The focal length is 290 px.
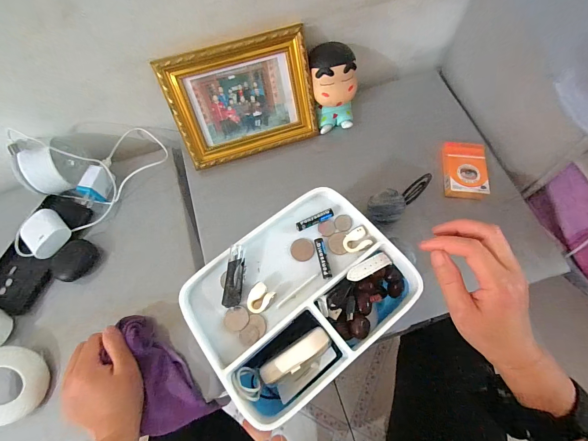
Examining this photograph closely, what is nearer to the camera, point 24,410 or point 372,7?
point 24,410

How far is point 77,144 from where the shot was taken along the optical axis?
43.5 centimetres

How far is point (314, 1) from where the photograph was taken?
1.291 ft

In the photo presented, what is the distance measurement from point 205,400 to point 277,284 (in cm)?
18.2

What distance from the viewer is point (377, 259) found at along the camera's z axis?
29.4 cm

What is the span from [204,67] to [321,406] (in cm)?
76.4

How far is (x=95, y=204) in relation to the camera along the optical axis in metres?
0.448

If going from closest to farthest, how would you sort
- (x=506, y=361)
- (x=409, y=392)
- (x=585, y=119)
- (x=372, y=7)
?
1. (x=506, y=361)
2. (x=585, y=119)
3. (x=372, y=7)
4. (x=409, y=392)

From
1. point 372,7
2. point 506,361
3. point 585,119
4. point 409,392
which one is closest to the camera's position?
point 506,361

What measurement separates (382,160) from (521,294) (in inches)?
11.09

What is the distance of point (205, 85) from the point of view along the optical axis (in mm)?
411

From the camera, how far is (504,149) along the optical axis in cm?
45.5

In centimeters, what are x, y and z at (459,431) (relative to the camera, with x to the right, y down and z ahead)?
(26.7, 34.0, 47.4)

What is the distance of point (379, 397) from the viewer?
0.728 meters

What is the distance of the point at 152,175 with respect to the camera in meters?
0.469

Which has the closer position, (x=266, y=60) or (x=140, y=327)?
(x=140, y=327)

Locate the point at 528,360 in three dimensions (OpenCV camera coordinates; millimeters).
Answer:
(206, 124, 260)

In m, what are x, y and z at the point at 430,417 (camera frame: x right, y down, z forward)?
(0.232, 0.335, 0.500)

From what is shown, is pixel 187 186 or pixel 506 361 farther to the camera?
pixel 187 186

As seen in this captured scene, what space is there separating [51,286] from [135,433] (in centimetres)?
23.3

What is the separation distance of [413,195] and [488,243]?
0.185 metres

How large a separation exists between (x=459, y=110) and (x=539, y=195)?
19.2 centimetres

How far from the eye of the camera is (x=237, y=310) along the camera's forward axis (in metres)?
0.293
